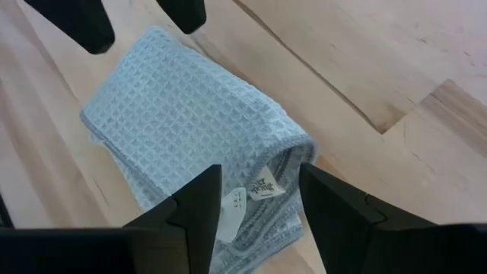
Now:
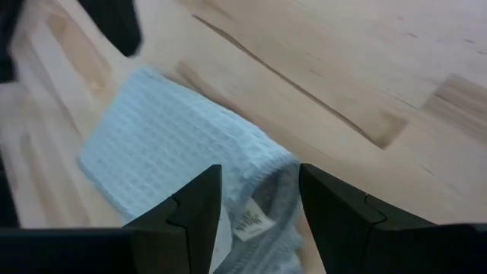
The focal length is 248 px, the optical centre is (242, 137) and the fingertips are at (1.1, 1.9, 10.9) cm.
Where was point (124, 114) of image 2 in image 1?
[137, 75]
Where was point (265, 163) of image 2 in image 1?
[285, 138]
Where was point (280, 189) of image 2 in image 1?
[291, 160]
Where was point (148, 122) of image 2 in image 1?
[166, 87]
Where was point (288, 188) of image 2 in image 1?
[298, 161]
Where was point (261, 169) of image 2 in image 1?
[282, 142]
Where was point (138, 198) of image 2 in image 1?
[152, 158]
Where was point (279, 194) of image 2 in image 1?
[290, 165]
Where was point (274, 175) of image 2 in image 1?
[290, 149]
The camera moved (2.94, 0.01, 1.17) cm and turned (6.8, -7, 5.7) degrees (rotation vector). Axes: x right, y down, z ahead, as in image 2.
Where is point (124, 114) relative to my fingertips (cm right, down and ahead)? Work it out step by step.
In image 1: (137, 75)
Lens distortion: small
Corrected for the turn = (137, 75) rotated by (-6.8, 7, -5.7) degrees = (169, 116)
Disparity in x = 169 − 124 = 45 px
Pixels from centre = 169 − 242 = -73 px
Depth = (focal length × move right − pixels from centre × move ahead) ÷ disparity = (248 × 2.94 − (-73) × 1.17) ÷ 45 = (729.12 − (-85.41)) ÷ 45 = 814.53 ÷ 45 = 18.1 cm
Right of the camera = (x − centre x) × depth ÷ focal length = (124 − 242) × 18.1 ÷ 248 = -8.6 cm
Down from the camera = (y − centre y) × depth ÷ focal length = (114 − 137) × 18.1 ÷ 248 = -1.7 cm
From the fingertips = (right, down, depth) − fingertips = (-8.6, -1.7, 18.1) − (1.1, 1.9, 10.9) = (-9.7, -3.6, 7.2) cm
Would the fingertips close on that exact spot? no
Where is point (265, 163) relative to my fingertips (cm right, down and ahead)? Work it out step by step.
In image 1: (285, 138)
Lens distortion: small
Corrected for the turn = (285, 138) rotated by (-6.8, 7, -5.7) degrees = (319, 162)
Disparity in x = 319 − 265 = 54 px
Pixels from centre = 319 − 242 = 77 px
Depth = (focal length × move right − pixels from centre × move ahead) ÷ disparity = (248 × 2.94 − 77 × 1.17) ÷ 54 = (729.12 − 90.09) ÷ 54 = 639.03 ÷ 54 = 11.8 cm
Right of the camera = (x − centre x) × depth ÷ focal length = (265 − 242) × 11.8 ÷ 248 = 1.1 cm
Down from the camera = (y − centre y) × depth ÷ focal length = (163 − 137) × 11.8 ÷ 248 = 1.2 cm
From the fingertips = (right, down, depth) − fingertips = (1.1, 1.2, 11.8) − (1.1, 1.9, 10.9) = (0.0, -0.7, 0.9) cm
Would the fingertips close on that exact spot? maybe
